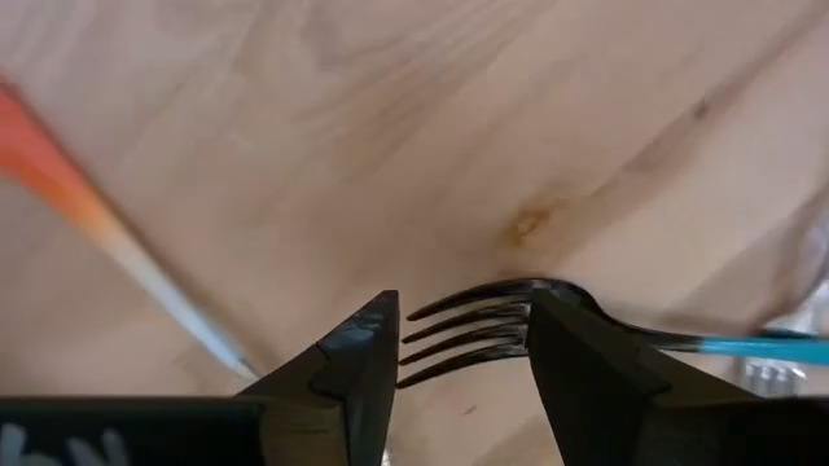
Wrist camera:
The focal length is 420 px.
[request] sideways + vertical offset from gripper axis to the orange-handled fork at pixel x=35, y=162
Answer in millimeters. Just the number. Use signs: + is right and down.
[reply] [-110, -37]
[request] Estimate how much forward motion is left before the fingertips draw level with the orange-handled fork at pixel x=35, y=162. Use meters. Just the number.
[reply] 0.012
